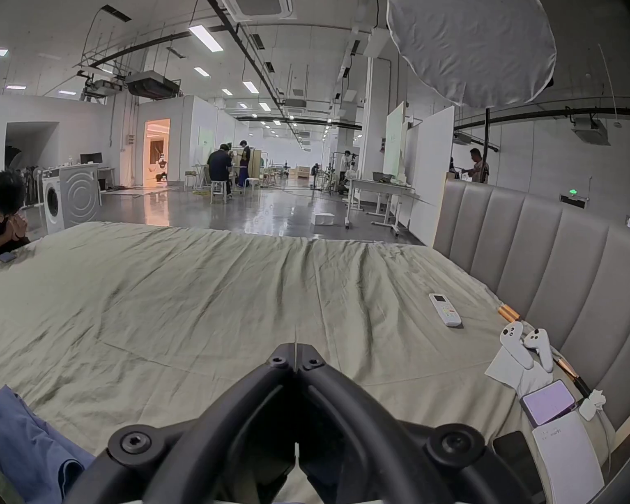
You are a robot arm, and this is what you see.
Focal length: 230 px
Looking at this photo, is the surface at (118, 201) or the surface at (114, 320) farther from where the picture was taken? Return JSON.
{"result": "surface at (118, 201)"}
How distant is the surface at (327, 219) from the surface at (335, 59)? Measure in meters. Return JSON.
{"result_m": 5.73}
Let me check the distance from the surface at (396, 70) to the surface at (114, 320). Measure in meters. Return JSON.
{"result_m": 7.07}
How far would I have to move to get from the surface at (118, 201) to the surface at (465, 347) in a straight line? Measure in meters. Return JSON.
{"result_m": 6.17}
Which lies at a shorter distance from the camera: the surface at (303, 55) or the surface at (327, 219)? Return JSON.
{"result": "surface at (327, 219)"}
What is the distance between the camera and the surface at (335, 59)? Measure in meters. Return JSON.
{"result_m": 5.44}
